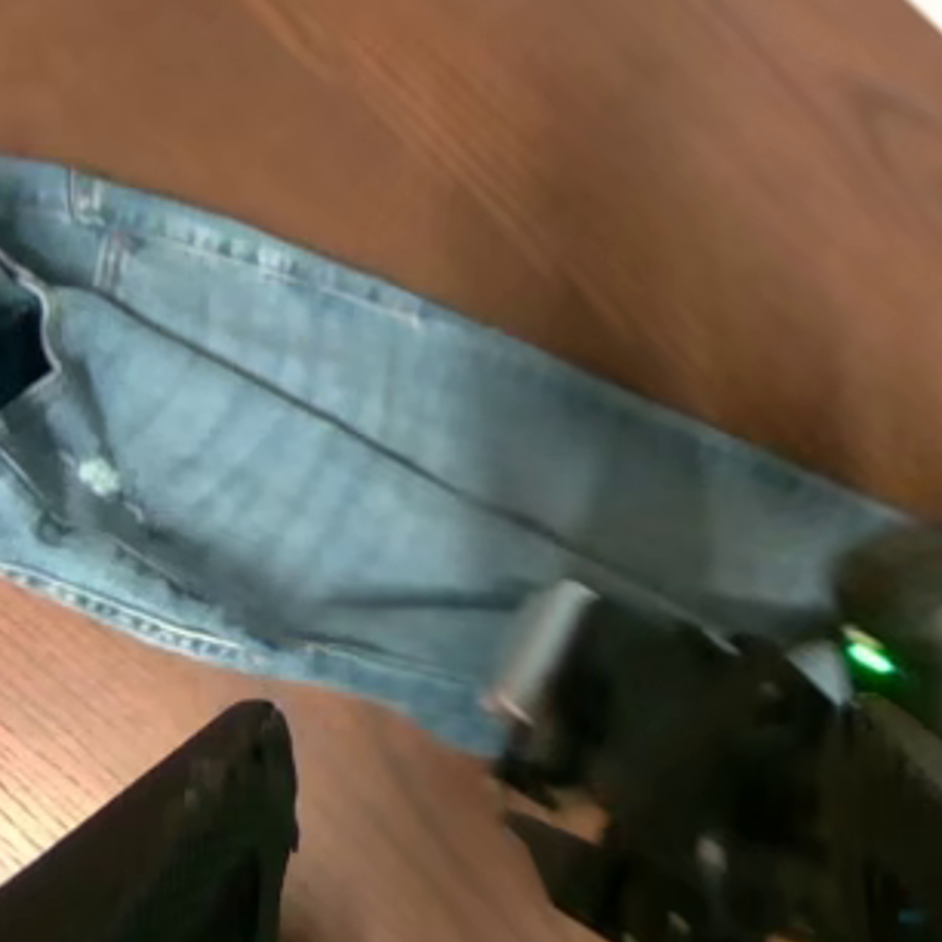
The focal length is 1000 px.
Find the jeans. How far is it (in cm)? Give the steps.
Location: (118, 398)
Opposite edges: (204, 657), (367, 275)
Size in pixels = √((367 − 204)² + (657 − 275)²) = 415 px
Actual size ≈ 19.9 cm
Distance = focal length × actual size ÷ size in pixels = 1000 × 19.9 ÷ 415 = 48.0 cm
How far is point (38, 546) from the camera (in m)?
0.408
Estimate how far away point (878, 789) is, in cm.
8.2
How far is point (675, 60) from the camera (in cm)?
61.4
